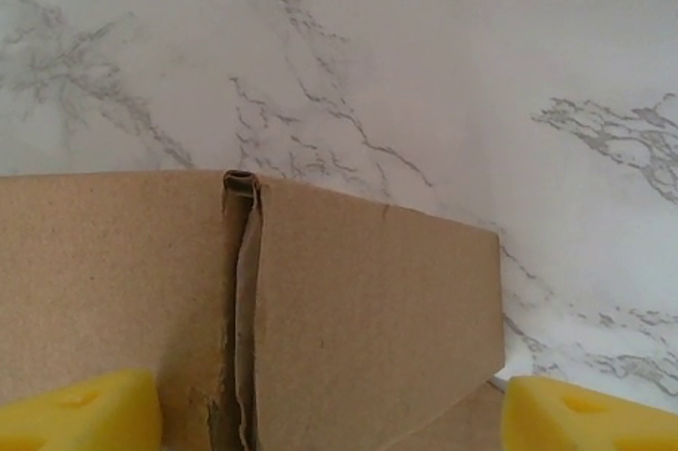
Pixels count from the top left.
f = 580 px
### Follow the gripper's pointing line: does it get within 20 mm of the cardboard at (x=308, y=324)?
Yes.

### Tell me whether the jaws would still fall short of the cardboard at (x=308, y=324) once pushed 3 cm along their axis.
No.

